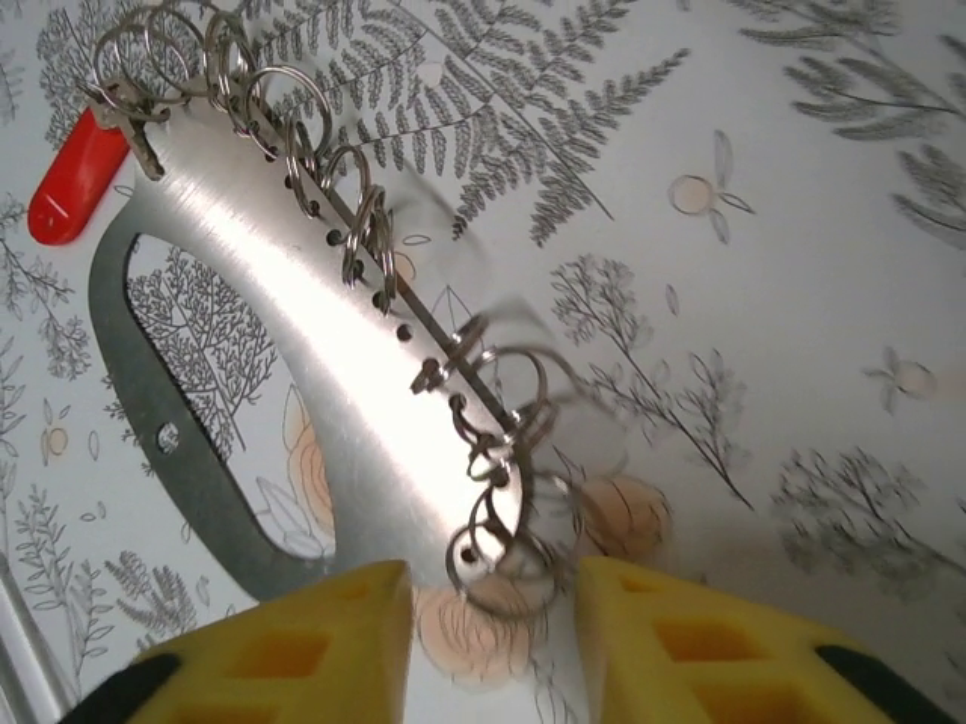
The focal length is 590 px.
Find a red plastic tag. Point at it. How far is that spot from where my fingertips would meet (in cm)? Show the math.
Where the fingertips would meet: at (494, 586), depth ≈ 9.3 cm
Red plastic tag: at (92, 154), depth ≈ 16.7 cm
Forward = object depth - fingertip depth = 16.7 - 9.3 = 7.4 cm
Right of the fingertips ≈ -11.4 cm
Down from the fingertips ≈ -9.5 cm
Total distance = √(forward² + right² + down²) = √(7.4² + (-11.4)² + (-9.5)²) = 16.6 cm
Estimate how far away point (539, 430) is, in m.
0.124
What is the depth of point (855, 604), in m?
0.103
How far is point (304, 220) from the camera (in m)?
0.146
